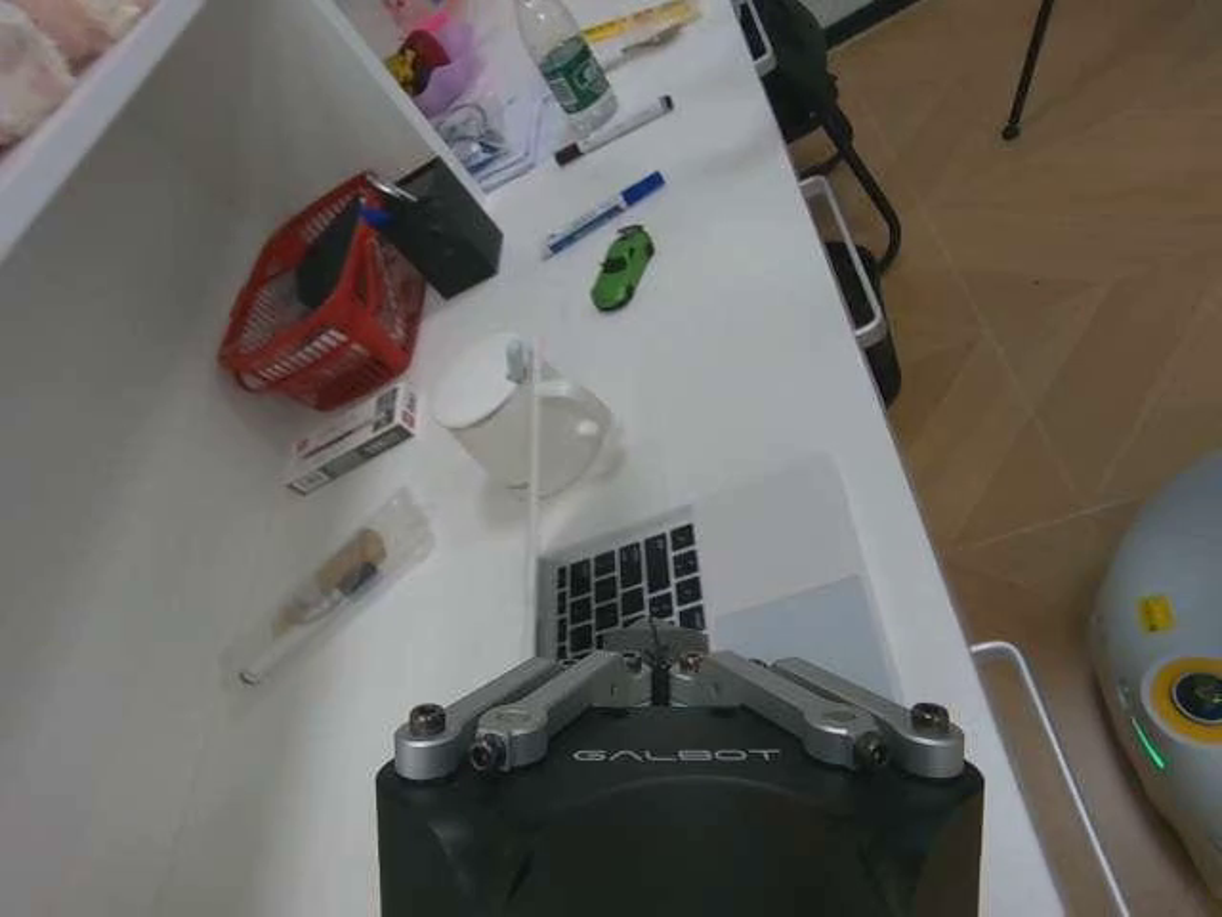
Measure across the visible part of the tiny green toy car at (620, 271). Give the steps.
True span ≈ 8.4 cm
Opposite edges: (601, 311), (642, 228)
Apparent span = √((642 - 601)² + (311 - 228)²) = 93 px
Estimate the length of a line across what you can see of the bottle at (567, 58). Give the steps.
True span ≈ 5.7 cm
Opposite edges: (542, 73), (589, 47)
Apparent span = √((589 - 542)² + (73 - 47)²) = 54 px
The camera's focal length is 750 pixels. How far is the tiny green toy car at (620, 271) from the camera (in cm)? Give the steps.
Depth = focal length × true span / apparent span = 750 × 8.4 / 93 = 67.7 cm
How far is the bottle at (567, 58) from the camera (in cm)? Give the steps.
Depth = focal length × true span / apparent span = 750 × 5.7 / 54 = 79.2 cm
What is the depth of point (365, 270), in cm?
72.8
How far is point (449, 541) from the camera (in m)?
0.595
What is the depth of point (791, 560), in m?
0.422
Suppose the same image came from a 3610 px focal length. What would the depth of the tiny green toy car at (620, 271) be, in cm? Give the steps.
Depth = focal length × true span / apparent span = 3610 × 8.4 / 93 = 326.1 cm
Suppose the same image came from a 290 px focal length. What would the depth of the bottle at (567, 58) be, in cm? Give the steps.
Depth = focal length × true span / apparent span = 290 × 5.7 / 54 = 30.6 cm
